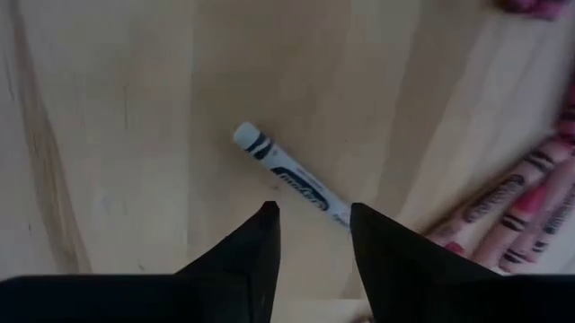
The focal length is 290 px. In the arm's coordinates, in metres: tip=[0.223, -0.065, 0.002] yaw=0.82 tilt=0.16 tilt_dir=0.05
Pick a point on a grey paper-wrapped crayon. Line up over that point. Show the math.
Grey paper-wrapped crayon: at (292, 175)
Going straight down, the gripper lands at: (312, 192)
Gap right in the image ≈ -0.008 m
Gap up in the image ≈ 0.009 m
Image right, in the arm's axes = (cos(yaw), sin(yaw)) = (cos(0.82), sin(0.82)) = (0.682, 0.731)
Image up, in the arm's axes = (-sin(yaw), cos(yaw)) = (-0.731, 0.682)
Move = gap right × image right + gap up × image up = -0.008 × (0.682, 0.731) + 0.009 × (-0.731, 0.682) = (-0.012, 0.000) m
Target = tip + move = (0.223, -0.065) + (-0.012, 0.000) = (0.211, -0.065) m
Distance to move = √((-0.012)² + 0.000²) = 0.012 m
Already lined up (within 0.02 m)? 0.012 < 0.02, so yes
